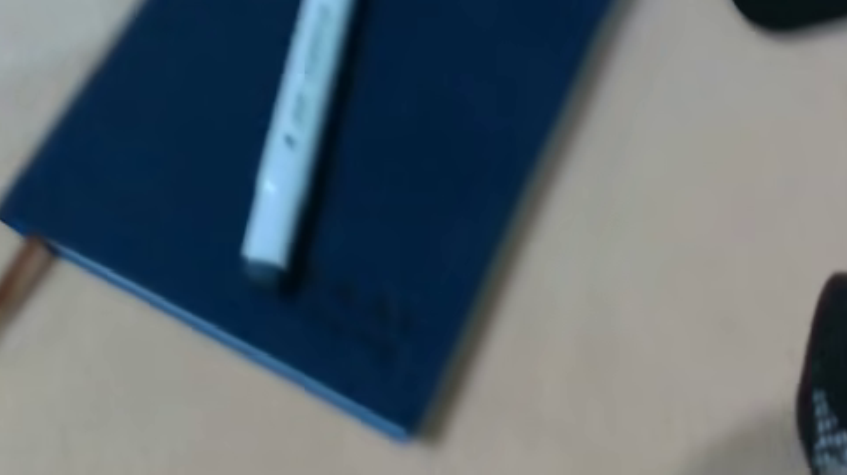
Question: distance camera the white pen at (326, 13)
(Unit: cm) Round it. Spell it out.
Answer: Thirty-six centimetres.

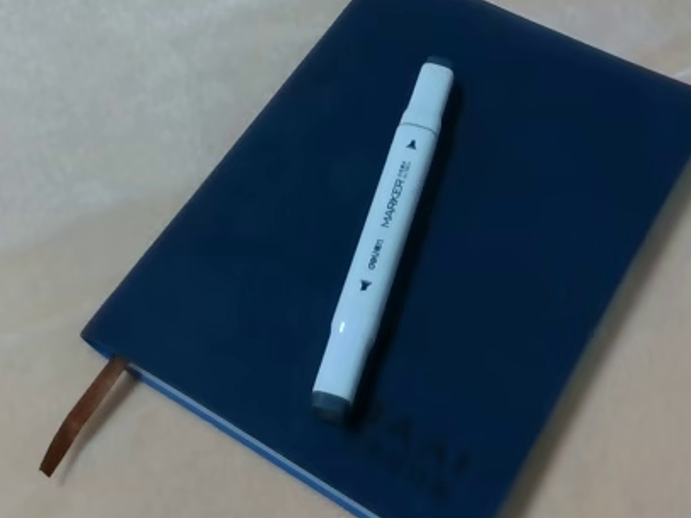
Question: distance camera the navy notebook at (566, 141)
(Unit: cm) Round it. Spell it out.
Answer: Forty centimetres.

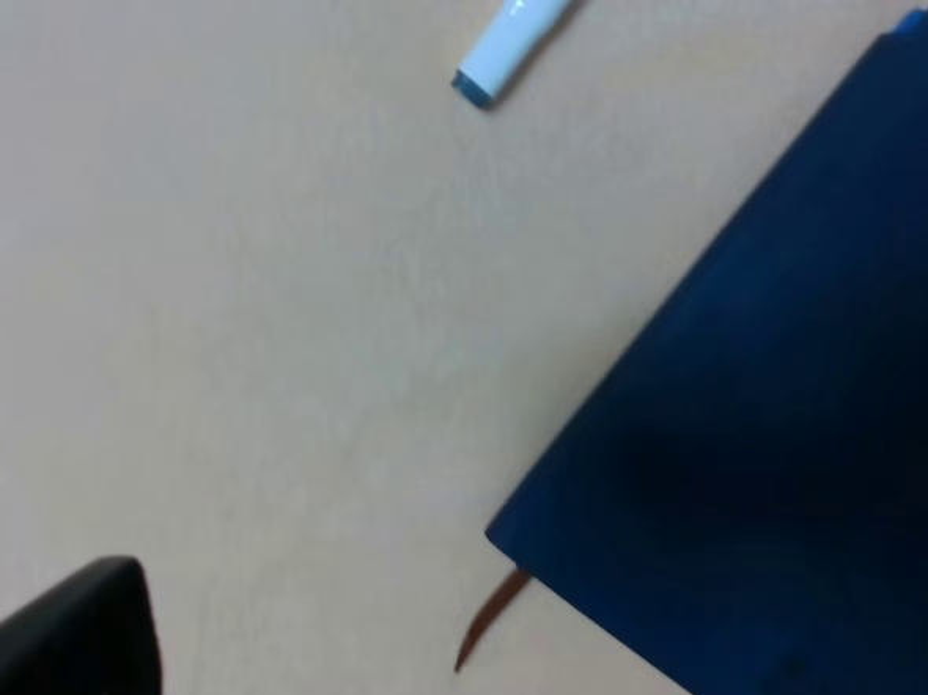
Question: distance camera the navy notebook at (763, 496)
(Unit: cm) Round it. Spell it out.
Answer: Thirty centimetres.

